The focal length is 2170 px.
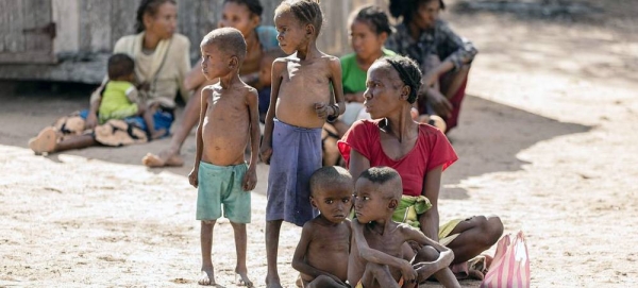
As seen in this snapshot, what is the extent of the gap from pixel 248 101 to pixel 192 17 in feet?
30.3

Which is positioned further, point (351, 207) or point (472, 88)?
point (472, 88)

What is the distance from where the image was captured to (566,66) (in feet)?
81.1

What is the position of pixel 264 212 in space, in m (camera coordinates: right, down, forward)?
(-0.31, 0.38, 12.11)

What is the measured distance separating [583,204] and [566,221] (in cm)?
88

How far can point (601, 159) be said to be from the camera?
15.5 meters

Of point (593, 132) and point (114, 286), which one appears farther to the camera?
point (593, 132)

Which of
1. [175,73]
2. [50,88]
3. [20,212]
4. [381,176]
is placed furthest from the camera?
[50,88]

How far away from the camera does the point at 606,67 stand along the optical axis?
80.6 ft

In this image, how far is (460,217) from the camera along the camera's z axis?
1200cm

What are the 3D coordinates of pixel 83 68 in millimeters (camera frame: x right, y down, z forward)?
(-2019, -647, 18612)

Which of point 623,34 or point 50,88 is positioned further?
point 623,34

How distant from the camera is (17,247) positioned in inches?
402

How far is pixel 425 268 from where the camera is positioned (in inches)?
318

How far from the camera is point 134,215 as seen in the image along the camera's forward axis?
11847 millimetres

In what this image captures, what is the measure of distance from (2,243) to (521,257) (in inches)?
108

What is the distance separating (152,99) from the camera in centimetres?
1666

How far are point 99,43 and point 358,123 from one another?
975 centimetres

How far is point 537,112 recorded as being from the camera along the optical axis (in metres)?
19.9

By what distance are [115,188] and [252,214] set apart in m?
1.39

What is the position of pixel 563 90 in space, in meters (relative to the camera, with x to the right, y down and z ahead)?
(2.48, -0.54, 22.03)

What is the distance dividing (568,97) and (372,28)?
7502mm

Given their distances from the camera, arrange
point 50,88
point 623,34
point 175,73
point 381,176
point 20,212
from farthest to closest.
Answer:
point 623,34, point 50,88, point 175,73, point 20,212, point 381,176
